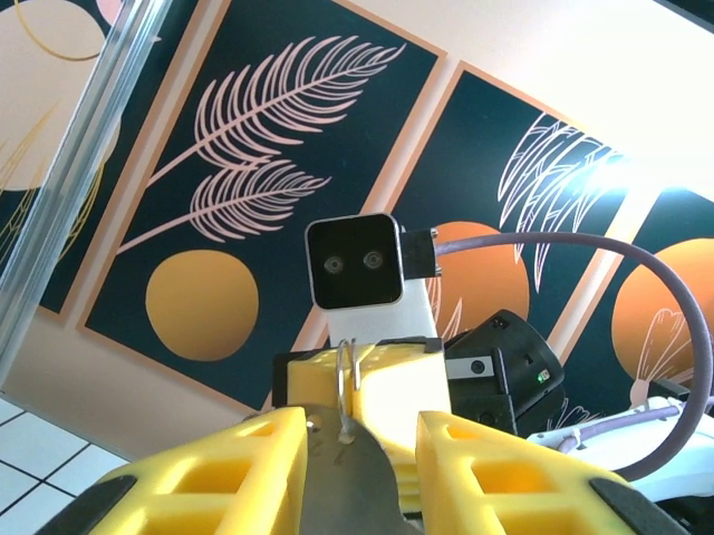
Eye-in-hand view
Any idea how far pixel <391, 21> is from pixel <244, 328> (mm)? 510 millimetres
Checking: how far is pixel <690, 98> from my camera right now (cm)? 65.3 centimetres
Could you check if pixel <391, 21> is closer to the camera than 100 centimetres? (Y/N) Y
